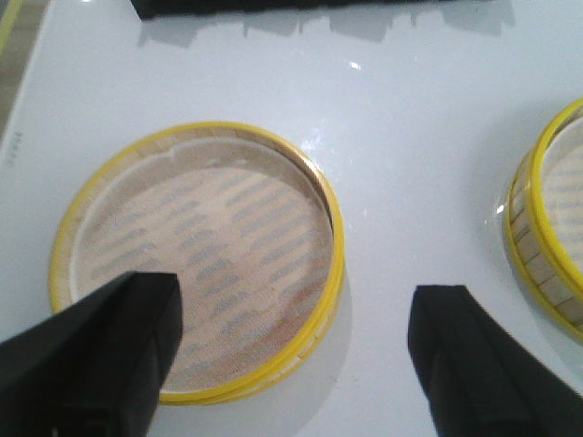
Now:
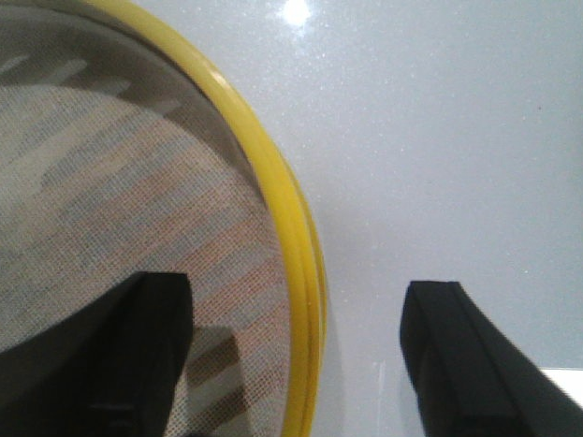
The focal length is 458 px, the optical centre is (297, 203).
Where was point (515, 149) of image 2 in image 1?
[429, 201]
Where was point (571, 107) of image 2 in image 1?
[452, 184]
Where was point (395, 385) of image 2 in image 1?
[377, 302]
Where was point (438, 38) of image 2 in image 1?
[394, 157]
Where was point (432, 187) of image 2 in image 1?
[393, 216]
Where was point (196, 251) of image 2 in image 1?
[291, 231]
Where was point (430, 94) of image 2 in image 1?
[391, 178]
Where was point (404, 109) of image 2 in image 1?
[380, 184]
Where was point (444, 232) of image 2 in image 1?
[398, 235]
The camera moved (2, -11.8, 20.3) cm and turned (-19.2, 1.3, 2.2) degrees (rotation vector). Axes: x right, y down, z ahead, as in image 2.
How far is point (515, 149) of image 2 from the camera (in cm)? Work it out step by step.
In image 1: (429, 201)
Lens distortion: small
Corrected for the turn = (429, 201) rotated by (19.2, -1.3, -2.2) degrees = (422, 36)
Shift in y = 36 - 149 = -113 px
Pixels from centre = 36 - 203 = -167 px
Depth = (focal length × move down - pixels from centre × move ahead) / shift = (458 × (-11.8) - (-167) × 20.3) / (-113) = (-5404.4 - (-3390.1)) / (-113) = -2014.3 / (-113) = 17.8 cm
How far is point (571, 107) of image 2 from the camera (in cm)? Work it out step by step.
In image 1: (452, 184)
Lens distortion: small
Corrected for the turn = (452, 184) rotated by (19.2, -1.3, -2.2) degrees = (448, 16)
Shift in x = 448 - 571 = -123 px
Pixels from centre = 448 - 297 = 151 px
Depth = (focal length × move right - pixels from centre × move ahead) / shift = (458 × 2 - 151 × 20.3) / (-123) = (916 - 3065.3) / (-123) = -2149.3 / (-123) = 17.5 cm
